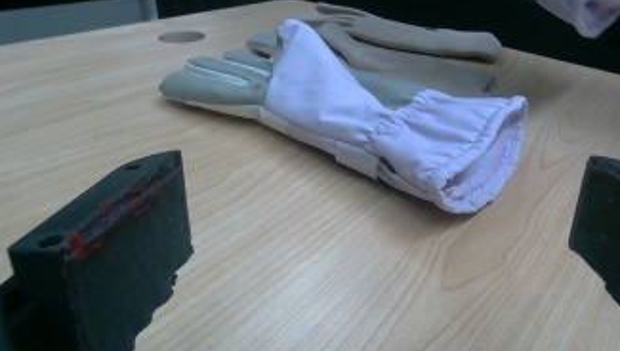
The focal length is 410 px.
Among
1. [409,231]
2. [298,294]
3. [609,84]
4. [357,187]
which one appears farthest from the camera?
[609,84]

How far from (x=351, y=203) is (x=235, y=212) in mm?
59

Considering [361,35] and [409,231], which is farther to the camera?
[361,35]

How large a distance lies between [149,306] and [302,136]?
17.3 cm

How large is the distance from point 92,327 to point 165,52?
1.295 feet

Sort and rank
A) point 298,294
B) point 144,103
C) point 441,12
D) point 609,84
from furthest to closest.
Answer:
point 441,12
point 609,84
point 144,103
point 298,294

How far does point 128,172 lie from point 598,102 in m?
0.381

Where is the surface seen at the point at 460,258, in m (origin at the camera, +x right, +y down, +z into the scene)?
(0.067, 0.037, 0.181)

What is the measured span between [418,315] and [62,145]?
0.746 feet

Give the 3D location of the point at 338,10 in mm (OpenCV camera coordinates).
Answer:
(37, -211, 517)

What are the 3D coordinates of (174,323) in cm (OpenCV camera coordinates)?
(-4.8, 5.3, 15.4)

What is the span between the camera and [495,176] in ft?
0.700

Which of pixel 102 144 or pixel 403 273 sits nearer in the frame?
pixel 403 273

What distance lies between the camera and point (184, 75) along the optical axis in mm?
297

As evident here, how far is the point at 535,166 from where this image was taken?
0.246 metres

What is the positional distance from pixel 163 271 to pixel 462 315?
118 mm

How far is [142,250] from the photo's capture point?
0.249 ft

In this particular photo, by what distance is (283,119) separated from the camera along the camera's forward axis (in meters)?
0.250

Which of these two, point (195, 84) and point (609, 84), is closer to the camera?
point (195, 84)

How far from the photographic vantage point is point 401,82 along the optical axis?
11.40 inches

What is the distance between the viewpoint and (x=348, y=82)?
241mm

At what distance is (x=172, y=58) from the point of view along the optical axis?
40.1 centimetres

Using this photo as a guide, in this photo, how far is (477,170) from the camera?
0.654 ft
